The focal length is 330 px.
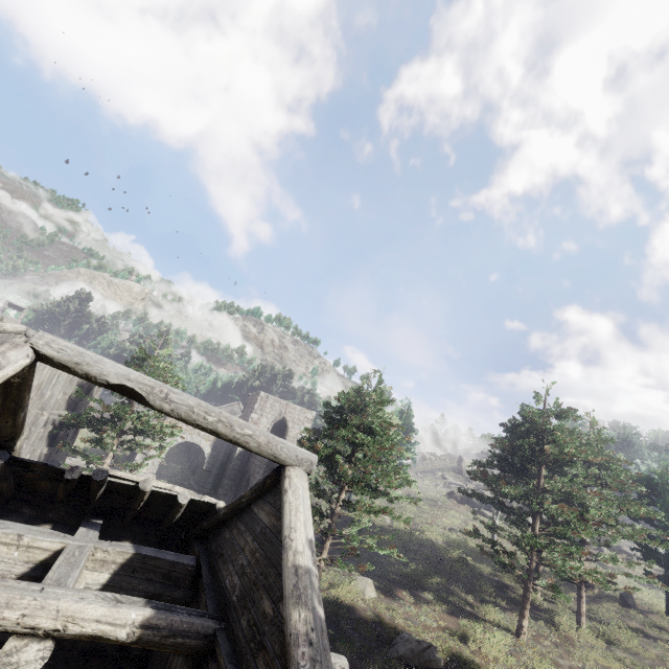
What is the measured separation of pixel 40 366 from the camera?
14992 millimetres

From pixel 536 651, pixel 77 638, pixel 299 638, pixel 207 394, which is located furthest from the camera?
pixel 207 394

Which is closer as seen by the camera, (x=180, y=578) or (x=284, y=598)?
(x=284, y=598)

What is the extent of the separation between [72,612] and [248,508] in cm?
300

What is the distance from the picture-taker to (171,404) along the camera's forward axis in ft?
18.5

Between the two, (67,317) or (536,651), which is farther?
(67,317)

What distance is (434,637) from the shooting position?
550 inches

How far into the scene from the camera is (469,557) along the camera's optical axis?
82.3ft

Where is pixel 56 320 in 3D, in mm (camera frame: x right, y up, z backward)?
(-49548, 2519, -59719)

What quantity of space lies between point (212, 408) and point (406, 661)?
12699mm

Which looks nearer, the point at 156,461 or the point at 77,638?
the point at 77,638

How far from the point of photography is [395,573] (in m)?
19.0

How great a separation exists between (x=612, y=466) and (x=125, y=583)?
23.8 meters

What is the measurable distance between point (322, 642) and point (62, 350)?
17.6ft

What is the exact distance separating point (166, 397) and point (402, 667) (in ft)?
42.0

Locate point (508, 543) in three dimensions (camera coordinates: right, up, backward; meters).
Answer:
(16.43, -19.69, -31.58)

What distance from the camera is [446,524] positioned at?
33031mm

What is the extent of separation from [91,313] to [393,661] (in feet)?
234

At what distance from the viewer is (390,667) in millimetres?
11273

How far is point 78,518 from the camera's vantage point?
8.10m

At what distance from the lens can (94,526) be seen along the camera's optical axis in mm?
7293

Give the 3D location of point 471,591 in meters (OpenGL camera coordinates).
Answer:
(7.99, -14.92, -19.45)

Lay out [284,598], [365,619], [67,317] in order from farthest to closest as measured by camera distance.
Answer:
[67,317]
[365,619]
[284,598]
